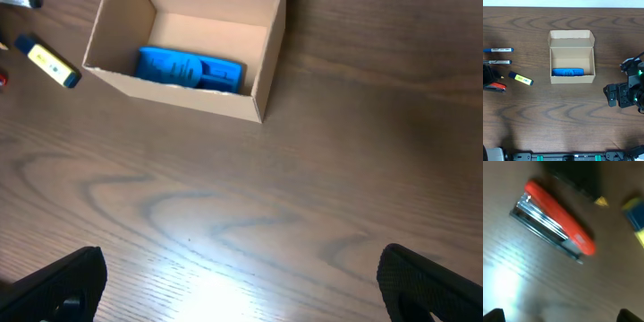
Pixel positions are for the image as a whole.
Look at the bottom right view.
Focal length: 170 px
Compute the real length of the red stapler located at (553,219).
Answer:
10.1 centimetres
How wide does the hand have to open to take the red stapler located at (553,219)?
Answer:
4.0 centimetres
